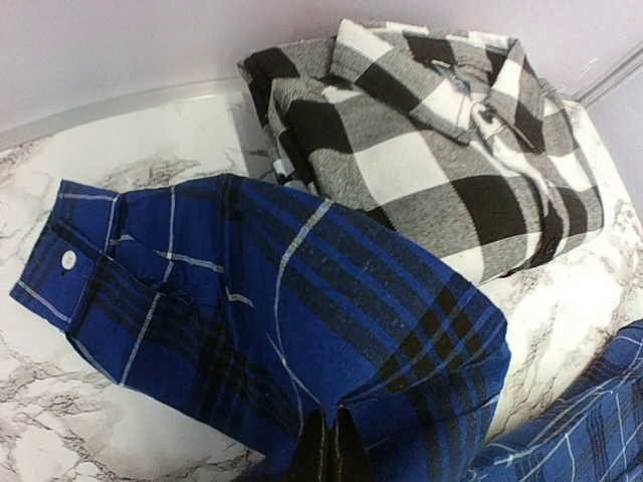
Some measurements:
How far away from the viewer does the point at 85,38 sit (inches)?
6.8 in.

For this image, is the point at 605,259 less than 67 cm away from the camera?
Yes.

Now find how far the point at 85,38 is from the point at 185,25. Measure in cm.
7.8 cm.

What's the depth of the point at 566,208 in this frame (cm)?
18.3 cm.

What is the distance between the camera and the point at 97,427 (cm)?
16.3 cm.

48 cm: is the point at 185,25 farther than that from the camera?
No.

